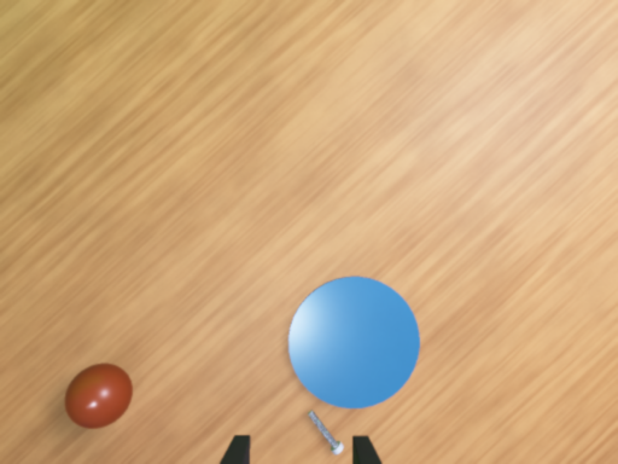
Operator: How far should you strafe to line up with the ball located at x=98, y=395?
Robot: Just about 13.4 cm left.
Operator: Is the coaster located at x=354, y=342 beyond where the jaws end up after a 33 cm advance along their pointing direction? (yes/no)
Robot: no
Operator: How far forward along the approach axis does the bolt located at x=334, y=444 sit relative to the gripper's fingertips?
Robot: About 16.1 cm.
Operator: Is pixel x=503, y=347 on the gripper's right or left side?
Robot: The answer is right.
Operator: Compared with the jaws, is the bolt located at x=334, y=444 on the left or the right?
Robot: Right for the bolt located at x=334, y=444.
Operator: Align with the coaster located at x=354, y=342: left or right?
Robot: My answer: right.
